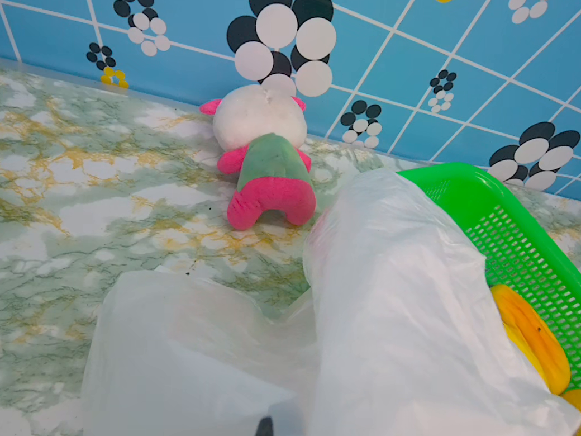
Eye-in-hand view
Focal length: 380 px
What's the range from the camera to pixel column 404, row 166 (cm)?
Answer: 64.3 cm
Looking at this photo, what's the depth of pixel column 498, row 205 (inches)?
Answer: 20.0 in
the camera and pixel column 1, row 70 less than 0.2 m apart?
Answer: no
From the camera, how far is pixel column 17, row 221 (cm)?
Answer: 36.8 cm
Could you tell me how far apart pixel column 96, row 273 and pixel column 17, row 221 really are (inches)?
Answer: 3.8 in
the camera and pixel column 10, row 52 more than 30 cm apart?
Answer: yes
